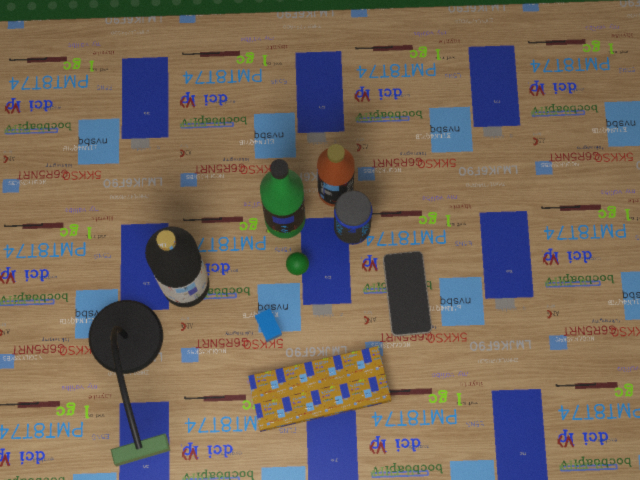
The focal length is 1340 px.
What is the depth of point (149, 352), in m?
2.42
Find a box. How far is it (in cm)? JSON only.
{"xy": [319, 388], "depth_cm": 238.8}
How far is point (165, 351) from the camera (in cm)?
243.5
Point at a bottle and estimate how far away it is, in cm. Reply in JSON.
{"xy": [283, 200], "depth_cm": 229.3}
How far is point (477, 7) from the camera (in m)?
2.61
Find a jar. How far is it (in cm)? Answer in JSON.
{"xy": [352, 217], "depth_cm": 236.2}
